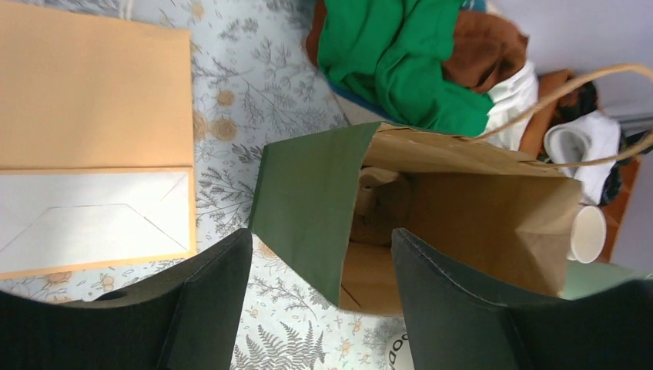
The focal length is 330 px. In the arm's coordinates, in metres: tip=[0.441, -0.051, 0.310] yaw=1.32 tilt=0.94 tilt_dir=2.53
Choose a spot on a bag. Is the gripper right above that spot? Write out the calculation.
Bag: at (493, 211)
Spot straight below the gripper: (222, 200)
Error right in the image ≈ 0.238 m
Error up in the image ≈ -0.008 m
Image right, in the arm's axes = (cos(yaw), sin(yaw)) = (cos(1.32), sin(1.32)) = (0.248, 0.969)
Image up, in the arm's axes = (-sin(yaw), cos(yaw)) = (-0.969, 0.248)
Move = error right · image right + error up · image up = 0.238 · (0.248, 0.969) + (-0.008) · (-0.969, 0.248) = (0.067, 0.229) m
New position = tip + move = (0.441, -0.051) + (0.067, 0.229) = (0.508, 0.178) m
Distance to move = √(0.067² + 0.229²) = 0.239 m
Lined up (within 0.02 m)? 0.239 ≥ 0.02, so no
